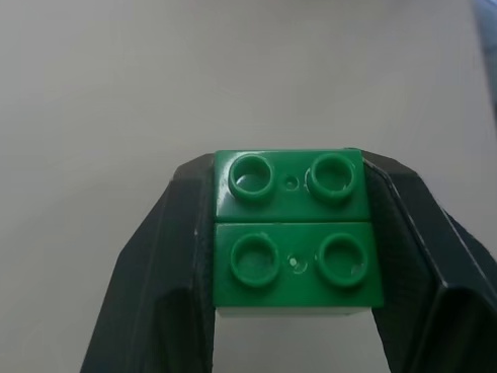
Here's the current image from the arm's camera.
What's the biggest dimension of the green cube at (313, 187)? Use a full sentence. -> The estimated length of the green cube at (313, 187) is 1.2 in.
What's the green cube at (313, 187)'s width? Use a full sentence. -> To grasp the green cube at (313, 187), the gripper must open about 0.6 in.
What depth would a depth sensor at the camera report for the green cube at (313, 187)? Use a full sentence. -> Looking through the camera, the green cube at (313, 187) is about 3.2 in away.
